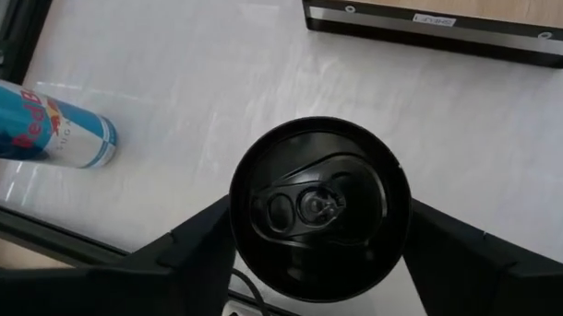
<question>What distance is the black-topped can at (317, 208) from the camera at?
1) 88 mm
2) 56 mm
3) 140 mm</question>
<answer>1) 88 mm</answer>
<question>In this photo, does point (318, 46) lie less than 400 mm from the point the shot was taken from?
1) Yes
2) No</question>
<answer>1) Yes</answer>
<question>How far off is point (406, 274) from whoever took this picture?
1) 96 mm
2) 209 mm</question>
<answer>2) 209 mm</answer>
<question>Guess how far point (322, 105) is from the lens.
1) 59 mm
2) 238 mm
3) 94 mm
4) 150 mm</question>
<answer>2) 238 mm</answer>
